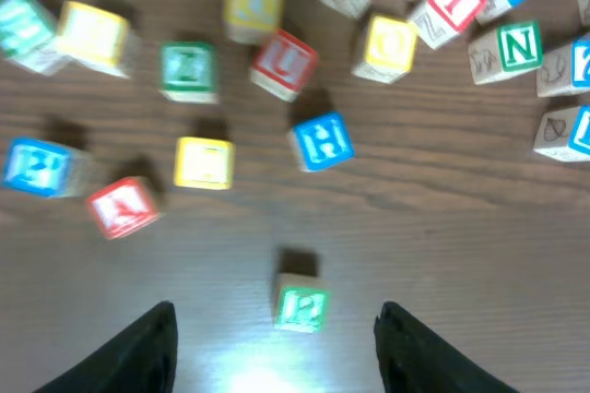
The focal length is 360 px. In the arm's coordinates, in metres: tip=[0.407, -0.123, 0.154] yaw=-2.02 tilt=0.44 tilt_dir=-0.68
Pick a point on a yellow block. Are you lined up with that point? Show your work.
Yellow block: pixel (391, 45)
Where the gripper would land: (248, 236)
Error right in the picture ≈ 0.088 m
Error up in the picture ≈ 0.126 m
Picture right, in the arm's axes = (cos(yaw), sin(yaw)) = (cos(-2.02), sin(-2.02)) = (-0.434, -0.901)
Picture up, in the arm's axes = (-sin(yaw), cos(yaw)) = (0.901, -0.434)
Move = error right × picture right + error up × picture up = 0.088 × (-0.434, -0.901) + 0.126 × (0.901, -0.434) = (0.075, -0.134) m
Goal = tip + move = (0.407, -0.123) + (0.075, -0.134) = (0.482, -0.257) m
Length of the move = √(0.075² + (-0.134)²) = 0.154 m
Lined up (within 0.02 m)? 0.154 ≥ 0.02, so no
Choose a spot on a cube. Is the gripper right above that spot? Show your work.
Cube: pixel (203, 154)
Where the gripper would land: (248, 236)
Error right in the picture ≈ -0.029 m
Error up in the picture ≈ 0.056 m
Picture right, in the arm's axes = (cos(yaw), sin(yaw)) = (cos(-2.02), sin(-2.02)) = (-0.434, -0.901)
Picture up, in the arm's axes = (-sin(yaw), cos(yaw)) = (0.901, -0.434)
Move = error right × picture right + error up × picture up = -0.029 × (-0.434, -0.901) + 0.056 × (0.901, -0.434) = (0.063, 0.002) m
Goal = tip + move = (0.407, -0.123) + (0.063, 0.002) = (0.470, -0.121) m
Length of the move = √(0.063² + 0.002²) = 0.063 m
Lined up (within 0.02 m)? 0.063 ≥ 0.02, so no
